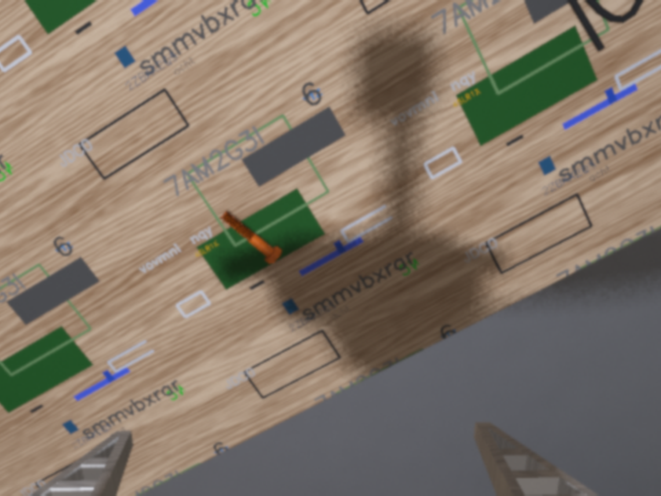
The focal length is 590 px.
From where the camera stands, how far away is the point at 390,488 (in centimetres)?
139.0

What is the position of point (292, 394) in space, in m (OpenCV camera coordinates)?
(-0.032, 0.125, 0.503)

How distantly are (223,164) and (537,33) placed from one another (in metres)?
0.238

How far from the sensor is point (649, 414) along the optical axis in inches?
53.61

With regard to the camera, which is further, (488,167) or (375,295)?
(375,295)

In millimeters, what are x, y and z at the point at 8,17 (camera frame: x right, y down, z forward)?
(-218, -156, 388)

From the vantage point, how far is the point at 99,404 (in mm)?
494

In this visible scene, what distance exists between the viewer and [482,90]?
1.401 feet

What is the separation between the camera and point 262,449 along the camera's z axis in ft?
4.371

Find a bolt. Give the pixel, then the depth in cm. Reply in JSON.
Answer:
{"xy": [252, 237], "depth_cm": 44.2}

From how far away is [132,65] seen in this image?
404 mm

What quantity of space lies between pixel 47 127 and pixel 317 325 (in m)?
0.254

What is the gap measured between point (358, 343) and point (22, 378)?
28.3 centimetres

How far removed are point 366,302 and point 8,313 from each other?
288mm

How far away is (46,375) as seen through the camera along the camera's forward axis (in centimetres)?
48.2

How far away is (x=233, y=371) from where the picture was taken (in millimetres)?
491
